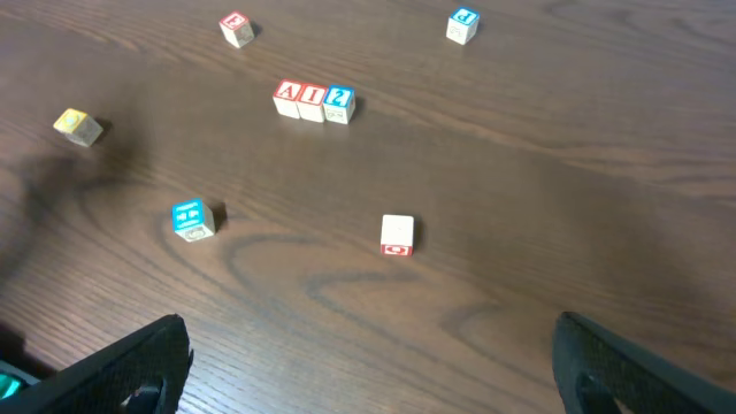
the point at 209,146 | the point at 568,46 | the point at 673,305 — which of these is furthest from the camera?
the point at 568,46

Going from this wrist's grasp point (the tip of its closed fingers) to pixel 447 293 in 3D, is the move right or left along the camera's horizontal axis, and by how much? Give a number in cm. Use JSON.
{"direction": "right", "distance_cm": 8.0}

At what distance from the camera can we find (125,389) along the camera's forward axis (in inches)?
2.95

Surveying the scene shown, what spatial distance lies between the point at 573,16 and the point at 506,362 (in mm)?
472

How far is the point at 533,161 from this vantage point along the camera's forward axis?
1.363ft

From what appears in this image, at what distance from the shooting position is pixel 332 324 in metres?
0.351

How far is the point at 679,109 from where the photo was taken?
1.428ft

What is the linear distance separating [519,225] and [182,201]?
14.46 inches

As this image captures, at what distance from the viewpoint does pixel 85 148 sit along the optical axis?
0.461 meters

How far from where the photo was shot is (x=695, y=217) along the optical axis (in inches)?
14.80

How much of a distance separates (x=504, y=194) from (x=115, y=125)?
1.590ft

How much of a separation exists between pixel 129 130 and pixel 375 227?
0.341 m

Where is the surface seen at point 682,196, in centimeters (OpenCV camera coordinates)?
(33.4, -1.0, 38.7)

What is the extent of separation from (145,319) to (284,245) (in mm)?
152

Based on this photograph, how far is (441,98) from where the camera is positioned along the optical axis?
0.464 metres

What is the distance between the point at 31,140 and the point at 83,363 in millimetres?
559

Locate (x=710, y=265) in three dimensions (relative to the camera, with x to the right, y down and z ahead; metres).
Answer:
(0.331, 0.057, 0.354)

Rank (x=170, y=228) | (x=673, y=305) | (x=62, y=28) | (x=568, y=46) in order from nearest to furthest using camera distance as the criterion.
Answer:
(x=673, y=305)
(x=170, y=228)
(x=568, y=46)
(x=62, y=28)

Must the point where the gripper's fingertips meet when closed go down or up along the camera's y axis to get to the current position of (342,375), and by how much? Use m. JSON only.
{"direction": "down", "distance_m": 0.117}

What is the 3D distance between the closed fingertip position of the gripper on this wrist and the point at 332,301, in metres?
0.274

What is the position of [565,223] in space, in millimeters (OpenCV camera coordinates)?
(206, 19, 381)

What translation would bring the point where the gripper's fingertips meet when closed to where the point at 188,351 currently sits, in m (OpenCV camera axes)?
(-0.047, 0.004, 0.003)

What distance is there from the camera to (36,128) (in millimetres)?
481

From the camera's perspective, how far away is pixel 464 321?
34.5 cm

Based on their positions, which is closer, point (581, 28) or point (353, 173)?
point (353, 173)

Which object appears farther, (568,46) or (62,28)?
(62,28)

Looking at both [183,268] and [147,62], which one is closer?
[183,268]
